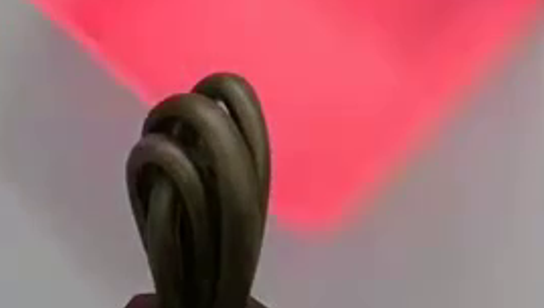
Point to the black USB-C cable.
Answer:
(201, 181)

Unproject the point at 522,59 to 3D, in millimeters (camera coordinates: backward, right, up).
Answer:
(-350, 117, 44)

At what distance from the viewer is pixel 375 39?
0.37m

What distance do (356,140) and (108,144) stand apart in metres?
0.14

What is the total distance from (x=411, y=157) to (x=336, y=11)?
0.314 feet

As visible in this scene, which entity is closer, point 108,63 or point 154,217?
point 154,217

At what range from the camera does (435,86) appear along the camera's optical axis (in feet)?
0.95

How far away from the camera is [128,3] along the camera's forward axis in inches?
16.69

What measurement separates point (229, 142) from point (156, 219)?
0.047 ft

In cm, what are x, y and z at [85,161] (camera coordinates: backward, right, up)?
(-38.6, -11.2, -0.4)

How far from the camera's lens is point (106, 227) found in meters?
0.36

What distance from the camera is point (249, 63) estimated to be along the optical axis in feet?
1.25

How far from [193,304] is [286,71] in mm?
292

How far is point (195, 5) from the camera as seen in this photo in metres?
0.41

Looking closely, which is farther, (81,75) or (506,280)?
(81,75)

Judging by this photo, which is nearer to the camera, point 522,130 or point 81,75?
point 522,130

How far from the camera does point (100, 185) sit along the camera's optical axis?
1.235 ft

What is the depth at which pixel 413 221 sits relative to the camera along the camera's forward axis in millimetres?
327
